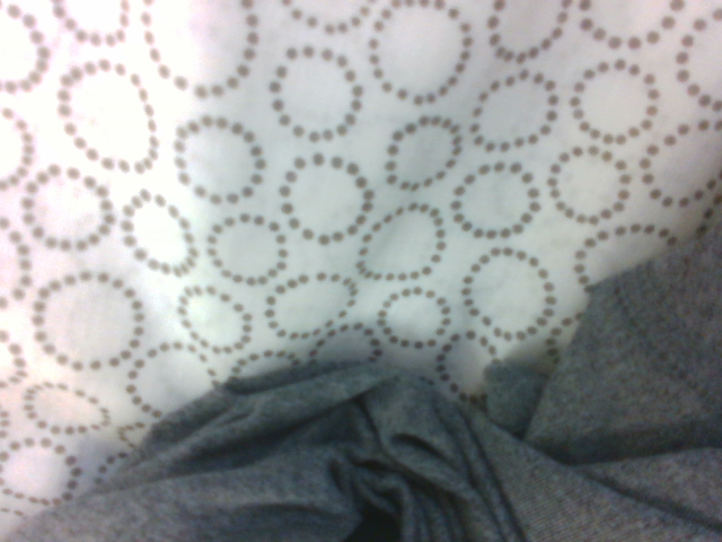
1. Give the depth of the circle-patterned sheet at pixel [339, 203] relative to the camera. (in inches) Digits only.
4.4
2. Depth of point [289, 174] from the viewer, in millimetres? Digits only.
110
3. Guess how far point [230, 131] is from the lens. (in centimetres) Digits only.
10.7
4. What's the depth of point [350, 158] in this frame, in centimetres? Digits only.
10.9
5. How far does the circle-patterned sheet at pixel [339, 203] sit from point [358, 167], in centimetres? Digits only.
0.7
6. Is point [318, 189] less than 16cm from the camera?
Yes.
